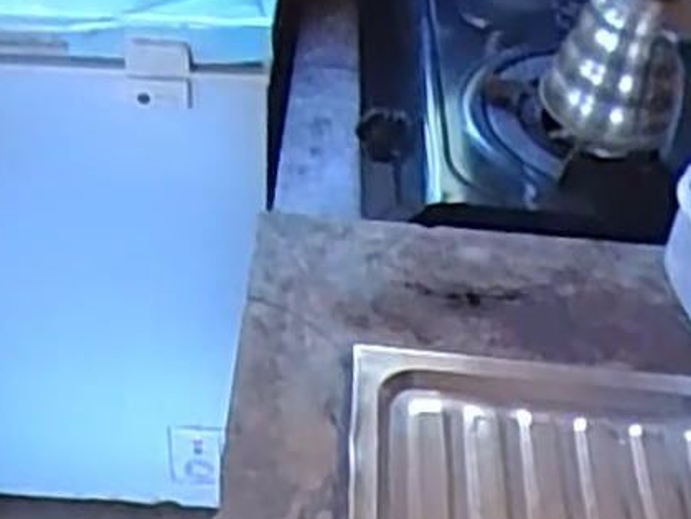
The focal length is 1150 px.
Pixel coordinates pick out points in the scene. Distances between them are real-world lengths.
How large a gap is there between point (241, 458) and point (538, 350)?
0.770ft

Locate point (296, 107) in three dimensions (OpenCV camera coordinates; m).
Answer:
(-0.054, -0.167, 1.259)

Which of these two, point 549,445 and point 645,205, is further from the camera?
point 645,205

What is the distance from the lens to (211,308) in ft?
4.777

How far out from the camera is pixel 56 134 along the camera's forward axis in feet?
4.273

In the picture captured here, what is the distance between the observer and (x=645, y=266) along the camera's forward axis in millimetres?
925

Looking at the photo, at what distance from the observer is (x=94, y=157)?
1.317m

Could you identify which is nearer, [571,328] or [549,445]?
[549,445]

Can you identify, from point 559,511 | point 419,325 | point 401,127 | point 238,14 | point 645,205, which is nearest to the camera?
point 559,511

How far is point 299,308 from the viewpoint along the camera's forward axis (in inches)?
34.04

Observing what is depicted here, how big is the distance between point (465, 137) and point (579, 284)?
0.829 ft

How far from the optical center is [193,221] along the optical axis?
1361mm

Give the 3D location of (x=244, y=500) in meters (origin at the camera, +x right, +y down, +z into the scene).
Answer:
(-0.063, 0.151, 0.730)

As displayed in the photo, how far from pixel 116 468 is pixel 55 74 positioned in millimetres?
674

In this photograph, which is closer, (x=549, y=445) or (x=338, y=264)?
(x=549, y=445)

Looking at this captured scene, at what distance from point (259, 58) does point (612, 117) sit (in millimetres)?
400

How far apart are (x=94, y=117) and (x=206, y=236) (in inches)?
7.82

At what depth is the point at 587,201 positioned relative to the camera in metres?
1.007

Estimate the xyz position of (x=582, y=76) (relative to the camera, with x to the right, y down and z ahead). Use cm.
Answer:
(21.3, -16.5, 103.9)

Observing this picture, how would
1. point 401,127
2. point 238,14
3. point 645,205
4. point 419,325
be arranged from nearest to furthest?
point 419,325, point 645,205, point 401,127, point 238,14

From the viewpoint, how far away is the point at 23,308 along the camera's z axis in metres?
1.496

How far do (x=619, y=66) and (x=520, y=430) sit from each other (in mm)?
381

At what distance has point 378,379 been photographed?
2.630ft
